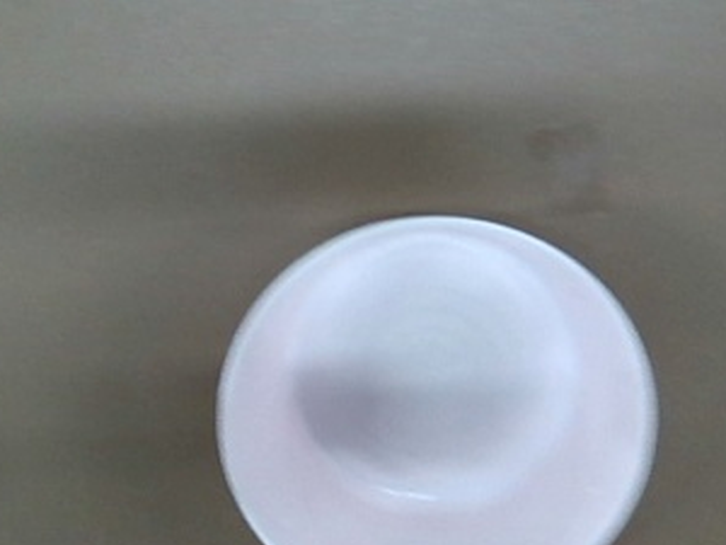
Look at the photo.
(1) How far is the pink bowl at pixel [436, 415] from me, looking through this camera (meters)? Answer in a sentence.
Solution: The pink bowl at pixel [436, 415] has a depth from the camera of 0.314 metres.
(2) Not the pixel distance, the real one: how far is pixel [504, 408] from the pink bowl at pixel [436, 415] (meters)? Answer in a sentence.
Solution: The pink bowl at pixel [436, 415] lies at a distance from pixel [504, 408] of about 0.023 metres.
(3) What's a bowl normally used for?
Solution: Holding or serving food
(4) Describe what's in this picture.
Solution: A blurry view of a pale pinkish-white bowl, cut off at the bottom edge, on a plain brownish-grey surface with soft shadows.
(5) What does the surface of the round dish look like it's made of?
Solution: It looks like smooth, glossy ceramic or plastic.
